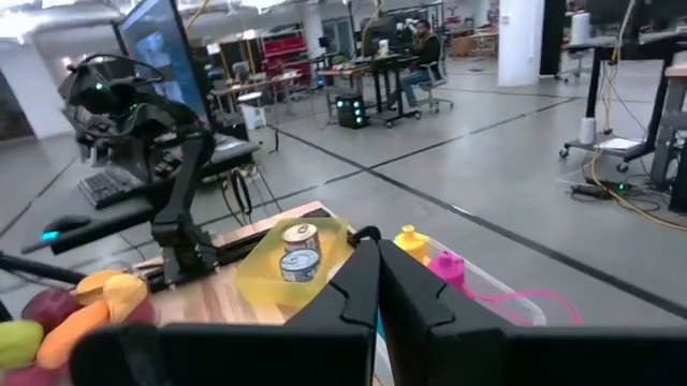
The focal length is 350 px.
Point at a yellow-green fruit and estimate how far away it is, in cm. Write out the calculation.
Position in the image: (19, 331)
Opposite edges: (22, 321), (22, 365)
Span in pixels = 365 - 321 = 44 px
Physical span ≈ 6.8 cm
Depth = focal length · physical span / span in pixels = 350 · 6.8 / 44 = 54.1 cm
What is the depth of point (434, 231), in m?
2.49
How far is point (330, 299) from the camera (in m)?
0.07
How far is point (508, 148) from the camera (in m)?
3.73
